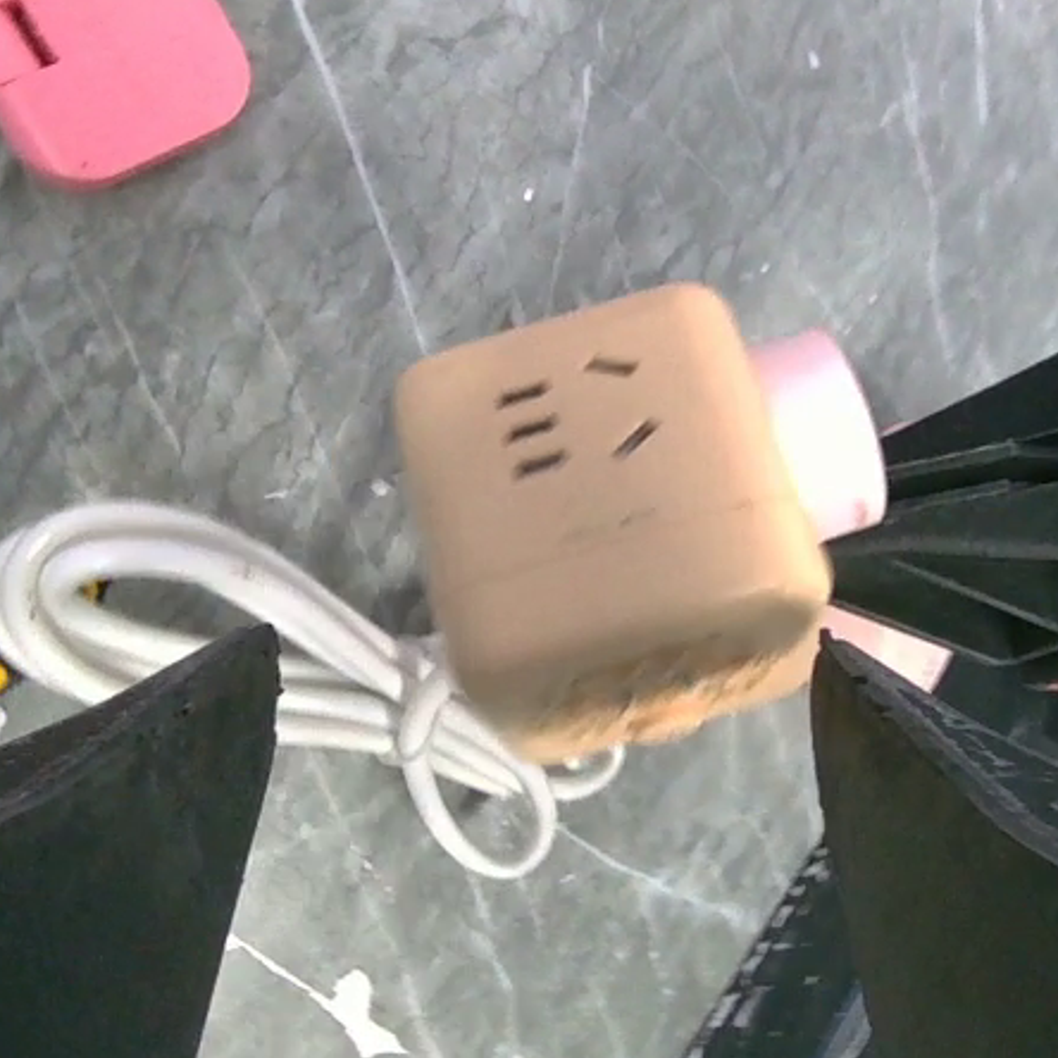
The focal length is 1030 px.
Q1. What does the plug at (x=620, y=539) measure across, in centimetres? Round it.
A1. 5

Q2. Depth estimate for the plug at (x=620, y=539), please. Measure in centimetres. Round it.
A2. 15

